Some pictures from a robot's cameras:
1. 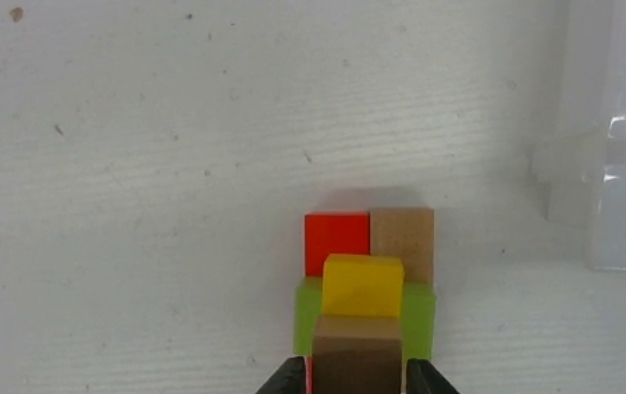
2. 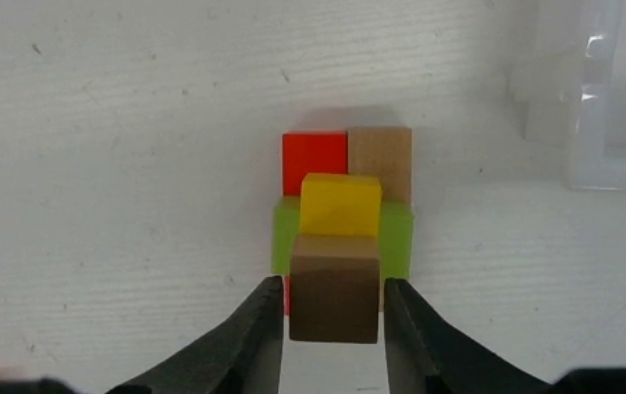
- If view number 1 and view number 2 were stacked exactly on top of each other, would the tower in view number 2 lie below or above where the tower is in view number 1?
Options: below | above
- above
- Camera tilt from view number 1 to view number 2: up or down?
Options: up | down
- down
